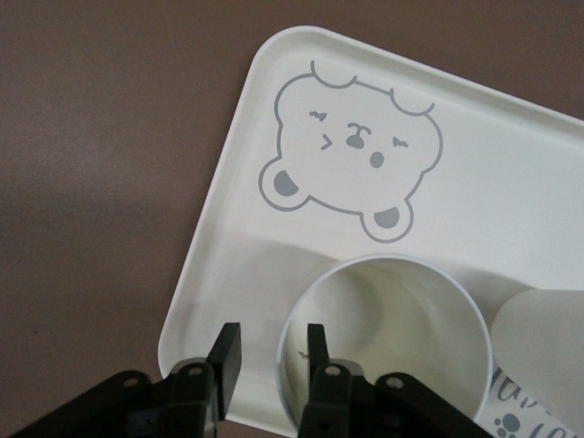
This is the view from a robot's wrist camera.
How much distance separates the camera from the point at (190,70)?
20.8 centimeters
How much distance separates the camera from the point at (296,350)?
19.1 centimeters
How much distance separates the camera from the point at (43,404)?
19.5 centimeters
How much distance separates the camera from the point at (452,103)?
21.4 centimeters
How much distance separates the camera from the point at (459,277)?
21.0 centimeters
